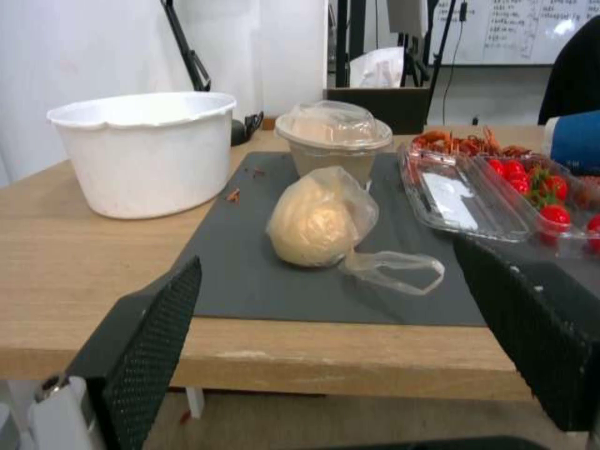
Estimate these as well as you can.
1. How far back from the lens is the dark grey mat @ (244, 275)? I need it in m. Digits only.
0.276
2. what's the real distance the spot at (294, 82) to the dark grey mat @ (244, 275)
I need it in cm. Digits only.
54.6
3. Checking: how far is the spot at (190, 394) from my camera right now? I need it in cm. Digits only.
103.3
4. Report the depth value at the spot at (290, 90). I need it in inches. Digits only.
29.2
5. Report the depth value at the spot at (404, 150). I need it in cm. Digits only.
43.5
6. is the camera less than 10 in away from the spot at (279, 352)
Yes.
